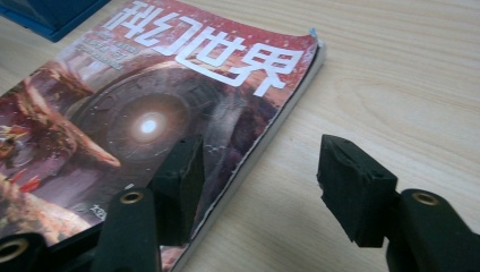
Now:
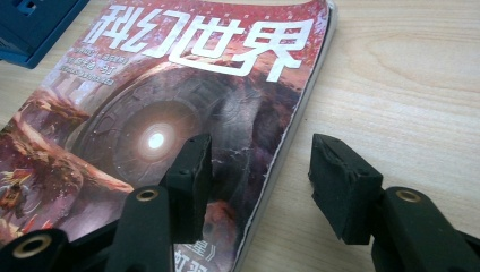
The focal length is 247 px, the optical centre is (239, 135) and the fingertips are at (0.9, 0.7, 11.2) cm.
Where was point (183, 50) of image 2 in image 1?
[190, 54]
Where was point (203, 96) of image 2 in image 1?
[197, 97]
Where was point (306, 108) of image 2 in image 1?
[283, 124]
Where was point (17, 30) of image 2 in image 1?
[49, 5]
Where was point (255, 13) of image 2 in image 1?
[258, 35]
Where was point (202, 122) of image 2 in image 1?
[191, 118]
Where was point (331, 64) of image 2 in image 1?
[320, 95]
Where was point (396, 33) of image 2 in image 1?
[382, 82]
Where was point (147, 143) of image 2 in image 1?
[140, 127]
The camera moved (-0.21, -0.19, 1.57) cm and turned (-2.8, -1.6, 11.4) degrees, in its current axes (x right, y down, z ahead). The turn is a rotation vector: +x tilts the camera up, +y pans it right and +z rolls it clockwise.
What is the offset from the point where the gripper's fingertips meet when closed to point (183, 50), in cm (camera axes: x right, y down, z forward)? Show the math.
Same point in image 1: (190, 54)
Lens distortion: small
Without the rotation = (190, 54) rotated by (2.8, 1.6, -11.4) degrees = (180, 52)
Shift in x = 180 - 183 = -3 px, too small to triangulate
Estimated depth ≈ 14.9 cm
Right of the camera = (x - centre x) × depth / focal length = (183 - 239) × 14.9 / 247 = -3.4 cm
Down from the camera = (y - centre y) × depth / focal length = (50 - 135) × 14.9 / 247 = -5.1 cm
Offset = (right, down, depth) - fingertips = (-3.4, -5.1, 14.9) - (0.9, 0.7, 11.2) = (-4.3, -5.8, 3.7) cm
Between the fingers? no
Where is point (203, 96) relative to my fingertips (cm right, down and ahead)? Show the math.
Same point in image 1: (197, 97)
Lens distortion: small
Without the rotation = (197, 97) rotated by (2.8, 1.6, -11.4) degrees = (196, 93)
Shift in x = 196 - 203 = -7 px, too small to triangulate
Estimated depth ≈ 12.9 cm
Right of the camera = (x - centre x) × depth / focal length = (203 - 239) × 12.9 / 247 = -1.9 cm
Down from the camera = (y - centre y) × depth / focal length = (96 - 135) × 12.9 / 247 = -2.0 cm
Offset = (right, down, depth) - fingertips = (-1.9, -2.0, 12.9) - (0.9, 0.7, 11.2) = (-2.8, -2.7, 1.7) cm
Between the fingers? no
